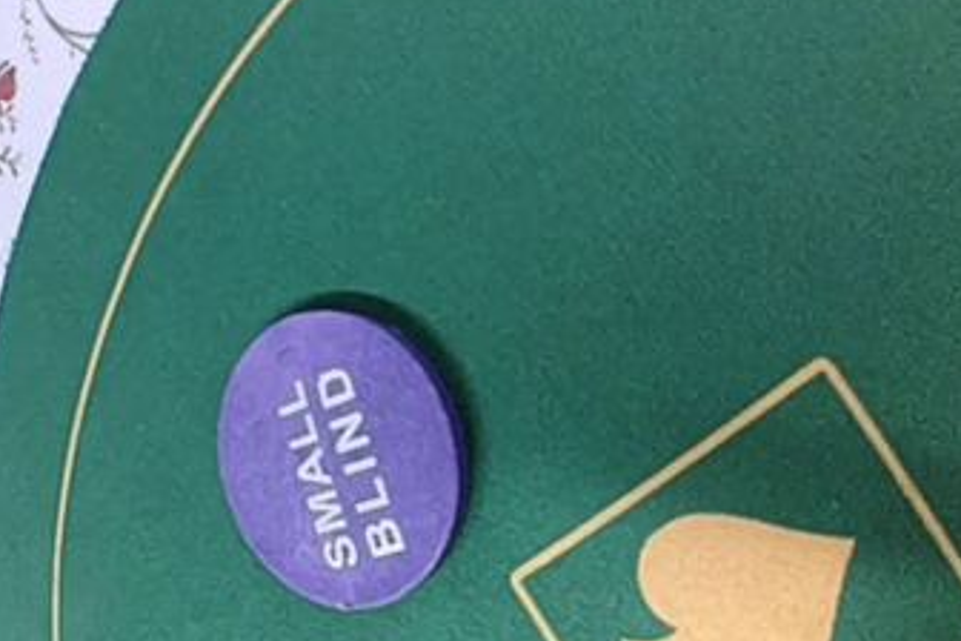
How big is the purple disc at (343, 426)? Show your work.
Real size ≈ 4.7 cm
Edges: (343, 313), (343, 610)
Size in the image = 610 − 313 = 297 px
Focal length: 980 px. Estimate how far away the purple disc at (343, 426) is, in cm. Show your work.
Distance from the camera = focal length × real size ÷ size in the image = 980 × 4.7 ÷ 297 = 15.5 cm
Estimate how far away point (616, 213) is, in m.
0.13
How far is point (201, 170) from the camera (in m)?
0.16
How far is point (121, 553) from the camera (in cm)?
18.4
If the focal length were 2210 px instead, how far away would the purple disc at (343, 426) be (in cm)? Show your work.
Distance from the camera = focal length × real size ÷ size in the image = 2210 × 4.7 ÷ 297 = 35.0 cm
